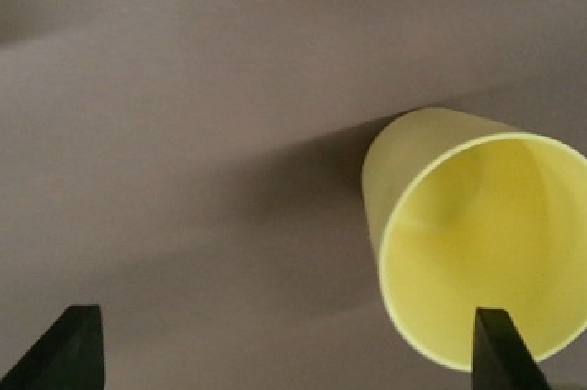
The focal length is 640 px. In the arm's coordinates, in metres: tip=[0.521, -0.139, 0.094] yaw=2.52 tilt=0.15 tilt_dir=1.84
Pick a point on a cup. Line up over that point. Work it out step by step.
Cup: at (490, 214)
Going straight down, the gripper lands at: (274, 215)
Gap right in the picture ≈ 0.087 m
Gap up in the picture ≈ -0.001 m
Picture right, in the arm's axes = (cos(yaw), sin(yaw)) = (cos(2.52), sin(2.52)) = (-0.813, 0.582)
Picture up, in the arm's axes = (-sin(yaw), cos(yaw)) = (-0.582, -0.813)
Move = gap right × picture right + gap up × picture up = 0.087 × (-0.813, 0.582) + (-0.001) × (-0.582, -0.813) = (-0.070, 0.051) m
New position = tip + move = (0.521, -0.139) + (-0.070, 0.051) = (0.451, -0.088) m
Distance to move = √((-0.070)² + 0.051²) = 0.087 m
Lined up already (within 0.02 m)? 0.087 ≥ 0.02, so no
